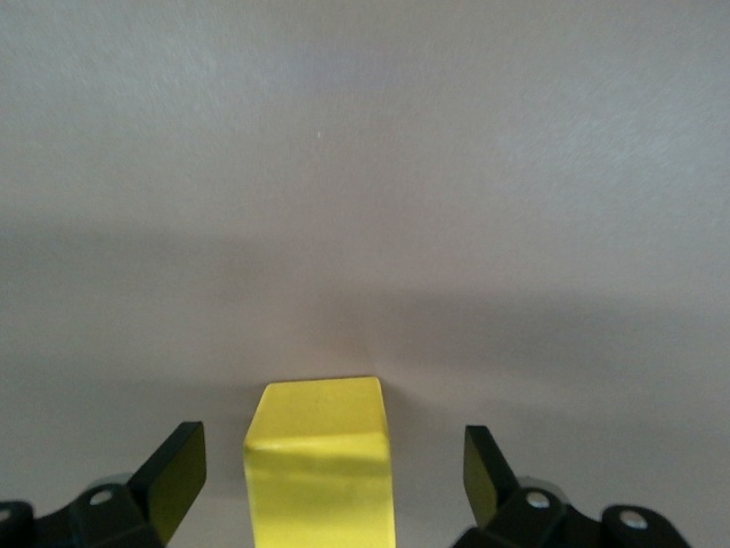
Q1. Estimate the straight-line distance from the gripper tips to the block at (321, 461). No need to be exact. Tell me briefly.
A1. Right now, the block at (321, 461) is 2 centimeters from the gripper tips.

